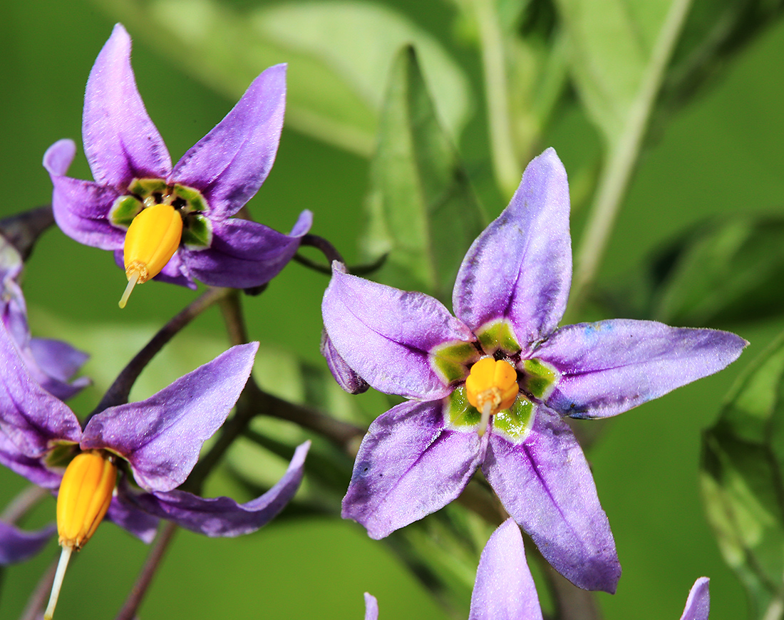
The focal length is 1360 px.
Q1. Tell me how far into the scene the green leaf at pixel (418,190) sits, measured from the camera.
A1. The camera is 7.0 cm from the green leaf at pixel (418,190).

Q2. Depth to the yellow anther cone at pixel (150,244), please.
A2. Close to 5.9 cm.

Q3. Can you estimate how wide the purple flower at pixel (504,384) actually is?
A3. Close to 1.7 cm.

Q4. Tell me the distance between the camera and the flower center at pixel (491,388).
A4. Roughly 5.8 cm.

